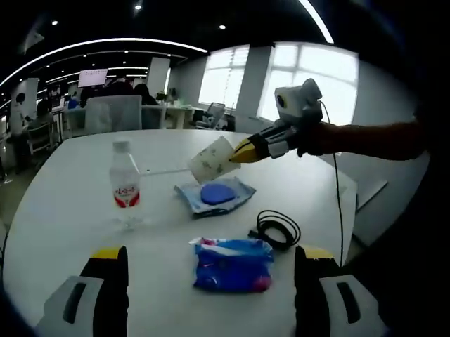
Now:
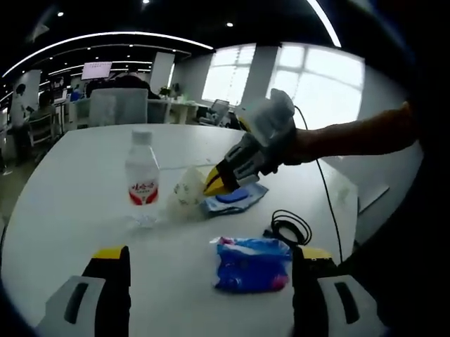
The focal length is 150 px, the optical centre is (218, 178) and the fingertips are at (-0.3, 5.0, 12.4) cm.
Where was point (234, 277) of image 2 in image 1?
[211, 277]
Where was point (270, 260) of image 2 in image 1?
[251, 261]
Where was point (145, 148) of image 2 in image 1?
[125, 156]
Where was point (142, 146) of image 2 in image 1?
[122, 154]
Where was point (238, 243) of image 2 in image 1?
[219, 243]
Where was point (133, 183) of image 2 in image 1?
[116, 188]
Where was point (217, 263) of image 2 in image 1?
[195, 263]
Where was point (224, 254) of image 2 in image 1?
[202, 254]
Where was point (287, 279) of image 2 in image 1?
[272, 280]
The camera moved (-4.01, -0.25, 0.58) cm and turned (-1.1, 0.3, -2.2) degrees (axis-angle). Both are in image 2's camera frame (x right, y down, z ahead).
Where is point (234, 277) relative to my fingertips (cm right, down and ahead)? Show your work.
Same point in image 1: (211, 277)
Lens distortion: too large to triangulate
Estimated depth: about 18.8 cm
Right of the camera: about 2.4 cm
Down from the camera: about 14.8 cm
Offset = (right, down, depth) - fingertips = (2.4, 14.8, 18.8) - (-0.3, 5.0, 12.4) = (2.7, 9.8, 6.4) cm
Between the fingers? no
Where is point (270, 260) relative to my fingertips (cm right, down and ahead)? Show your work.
Same point in image 1: (251, 261)
Lens distortion: too large to triangulate
Estimated depth: about 20.7 cm
Right of the camera: about 8.5 cm
Down from the camera: about 13.4 cm
Offset = (right, down, depth) - fingertips = (8.5, 13.4, 20.7) - (-0.3, 5.0, 12.4) = (8.8, 8.4, 8.3) cm
Between the fingers? no
